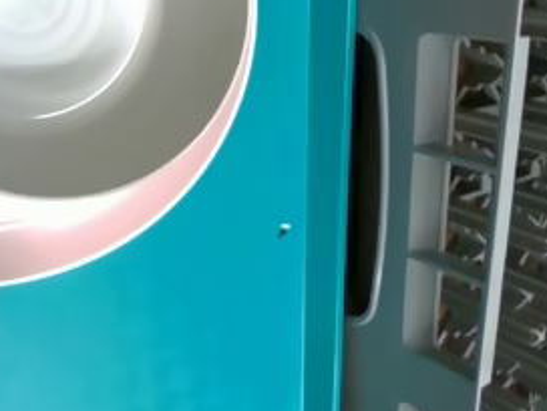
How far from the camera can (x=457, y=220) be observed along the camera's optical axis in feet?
0.967

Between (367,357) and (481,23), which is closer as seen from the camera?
(481,23)

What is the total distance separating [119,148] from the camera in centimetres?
23.7

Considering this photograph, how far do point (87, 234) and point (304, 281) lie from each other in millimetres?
129

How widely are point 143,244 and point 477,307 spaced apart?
0.502 feet

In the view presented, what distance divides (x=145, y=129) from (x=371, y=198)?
0.126 metres

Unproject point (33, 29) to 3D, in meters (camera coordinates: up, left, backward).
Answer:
(0.059, 0.080, -0.237)

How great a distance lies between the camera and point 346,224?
334mm

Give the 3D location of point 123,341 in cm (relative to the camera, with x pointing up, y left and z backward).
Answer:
(-5.9, 6.4, -29.5)

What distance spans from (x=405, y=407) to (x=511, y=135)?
0.164 m

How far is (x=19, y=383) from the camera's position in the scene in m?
0.273

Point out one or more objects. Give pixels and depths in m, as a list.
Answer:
- bowl (9,13): 0.231 m

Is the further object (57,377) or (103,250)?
(57,377)

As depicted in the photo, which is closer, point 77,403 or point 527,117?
point 77,403

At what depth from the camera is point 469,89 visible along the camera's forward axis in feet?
0.896

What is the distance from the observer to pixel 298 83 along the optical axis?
31.1 centimetres

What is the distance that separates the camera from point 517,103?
0.251 m

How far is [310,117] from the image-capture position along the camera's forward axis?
0.319m
